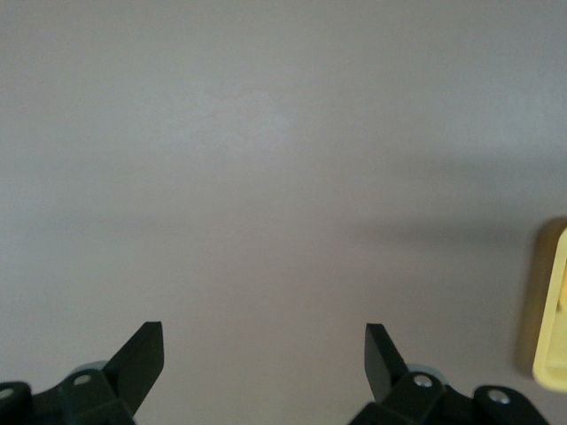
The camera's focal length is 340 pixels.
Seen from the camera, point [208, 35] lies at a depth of 506 mm.
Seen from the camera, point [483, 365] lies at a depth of 531 mm.
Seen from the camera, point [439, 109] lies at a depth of 472 mm.
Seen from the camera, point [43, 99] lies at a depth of 570 mm.
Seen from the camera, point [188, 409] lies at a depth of 647 mm.
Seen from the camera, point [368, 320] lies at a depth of 550 mm.
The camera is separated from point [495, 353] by 524 mm.
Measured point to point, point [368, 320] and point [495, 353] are 196 mm apart.
